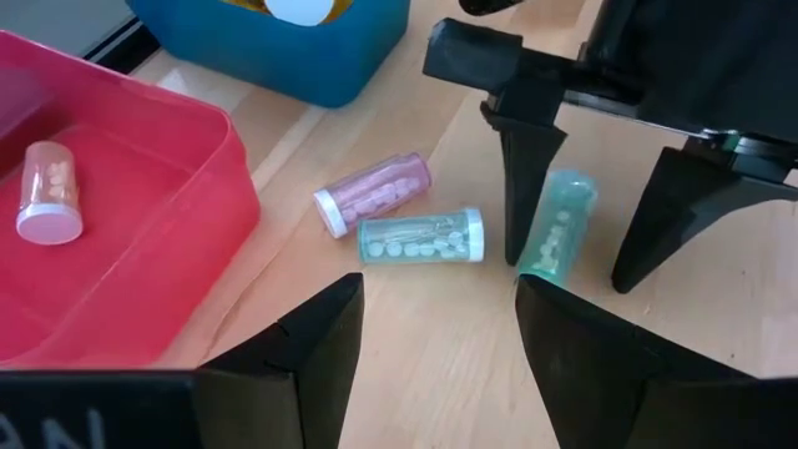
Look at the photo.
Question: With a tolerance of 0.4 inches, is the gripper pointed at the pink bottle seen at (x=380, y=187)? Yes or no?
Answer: No.

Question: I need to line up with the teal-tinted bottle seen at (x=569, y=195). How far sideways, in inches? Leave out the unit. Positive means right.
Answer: +3.2

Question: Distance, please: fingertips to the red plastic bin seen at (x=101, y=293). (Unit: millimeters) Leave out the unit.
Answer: 126

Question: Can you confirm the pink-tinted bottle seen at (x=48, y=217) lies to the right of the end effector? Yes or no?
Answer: No.

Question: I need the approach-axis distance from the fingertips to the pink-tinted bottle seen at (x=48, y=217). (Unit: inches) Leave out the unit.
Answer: 4.2

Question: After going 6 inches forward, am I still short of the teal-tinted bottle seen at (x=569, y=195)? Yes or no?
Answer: No.

